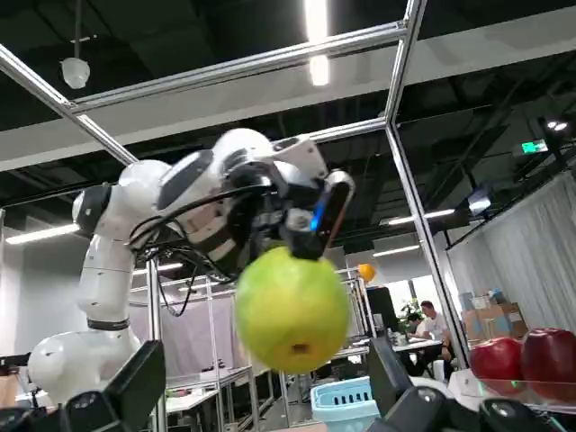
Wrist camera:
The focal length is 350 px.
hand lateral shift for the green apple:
Right 11 mm.
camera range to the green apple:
225 mm.
